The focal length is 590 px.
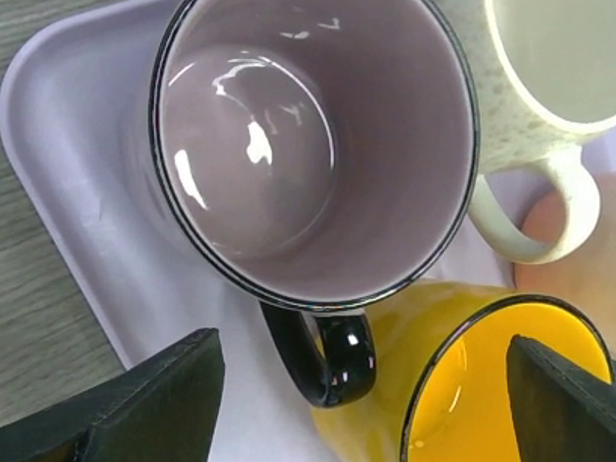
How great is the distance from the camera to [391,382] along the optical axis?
0.17 meters

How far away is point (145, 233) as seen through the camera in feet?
0.70

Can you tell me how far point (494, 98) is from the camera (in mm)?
172

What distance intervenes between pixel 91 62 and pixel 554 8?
0.16 m

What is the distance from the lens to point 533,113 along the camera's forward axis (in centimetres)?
17.0

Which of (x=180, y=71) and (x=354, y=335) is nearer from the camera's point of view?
(x=354, y=335)

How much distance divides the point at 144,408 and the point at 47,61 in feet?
0.46

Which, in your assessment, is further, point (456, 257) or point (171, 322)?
point (456, 257)

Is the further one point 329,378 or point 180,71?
point 180,71

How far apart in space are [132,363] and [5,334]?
40 millimetres

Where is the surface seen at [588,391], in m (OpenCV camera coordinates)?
(0.048, 0.027, 0.095)

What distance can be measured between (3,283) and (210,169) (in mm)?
76

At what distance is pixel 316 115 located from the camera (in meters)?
0.23

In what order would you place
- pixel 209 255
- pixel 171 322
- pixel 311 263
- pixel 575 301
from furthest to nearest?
pixel 575 301, pixel 171 322, pixel 311 263, pixel 209 255

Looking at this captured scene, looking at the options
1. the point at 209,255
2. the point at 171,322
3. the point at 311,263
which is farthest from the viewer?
the point at 171,322

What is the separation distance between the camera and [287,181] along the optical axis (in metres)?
0.23

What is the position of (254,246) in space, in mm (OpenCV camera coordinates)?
(-19, 6, 222)

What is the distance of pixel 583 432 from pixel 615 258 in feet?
0.51

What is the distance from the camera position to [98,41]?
205 millimetres

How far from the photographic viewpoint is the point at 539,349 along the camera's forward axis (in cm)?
12.2

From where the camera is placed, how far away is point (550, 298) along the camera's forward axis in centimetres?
17.8

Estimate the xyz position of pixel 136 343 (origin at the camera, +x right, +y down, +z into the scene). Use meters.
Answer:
(-0.060, 0.040, 0.213)

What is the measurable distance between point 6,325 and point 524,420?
0.538 ft
